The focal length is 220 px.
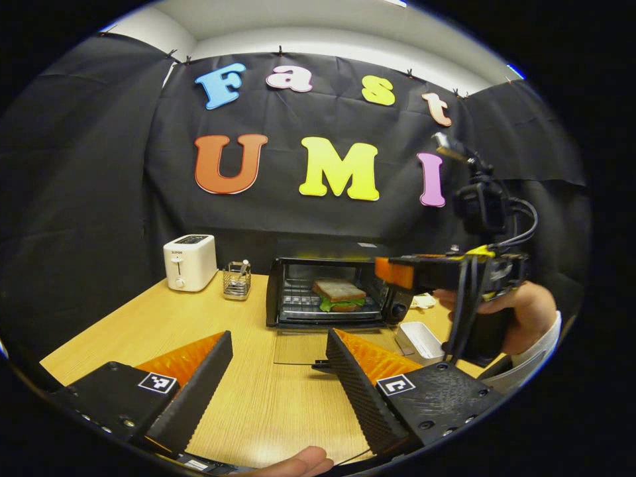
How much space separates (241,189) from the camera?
767 millimetres

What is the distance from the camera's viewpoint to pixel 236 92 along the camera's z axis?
2.328ft

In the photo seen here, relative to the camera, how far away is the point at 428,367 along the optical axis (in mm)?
74

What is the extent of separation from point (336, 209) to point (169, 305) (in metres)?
0.692

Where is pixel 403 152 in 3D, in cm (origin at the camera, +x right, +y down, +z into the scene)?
(41.7, -45.7, 87.0)

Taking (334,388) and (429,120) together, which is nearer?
(334,388)

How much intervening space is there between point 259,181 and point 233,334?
0.636 meters

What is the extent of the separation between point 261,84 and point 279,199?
670 millimetres

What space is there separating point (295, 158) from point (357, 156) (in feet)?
0.878

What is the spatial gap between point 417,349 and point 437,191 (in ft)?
2.774

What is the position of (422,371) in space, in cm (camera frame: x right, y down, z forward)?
(5.3, 6.9, 7.1)

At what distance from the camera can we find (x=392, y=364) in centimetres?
9.1

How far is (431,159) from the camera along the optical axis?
86.9 centimetres

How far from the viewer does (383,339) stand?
418 mm

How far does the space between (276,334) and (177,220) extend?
67.1 centimetres

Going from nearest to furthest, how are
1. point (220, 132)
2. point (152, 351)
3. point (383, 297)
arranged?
point (152, 351) < point (383, 297) < point (220, 132)

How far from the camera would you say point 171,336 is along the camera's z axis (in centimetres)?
30.8

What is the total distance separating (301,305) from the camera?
47.8 cm

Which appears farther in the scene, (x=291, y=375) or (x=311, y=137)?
(x=311, y=137)

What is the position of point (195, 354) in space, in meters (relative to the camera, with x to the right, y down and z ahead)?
(-0.068, 0.077, 0.089)

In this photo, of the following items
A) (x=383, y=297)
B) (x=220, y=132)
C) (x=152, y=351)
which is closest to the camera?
(x=152, y=351)

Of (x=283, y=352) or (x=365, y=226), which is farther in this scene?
(x=365, y=226)

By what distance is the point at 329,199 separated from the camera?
2.721 ft
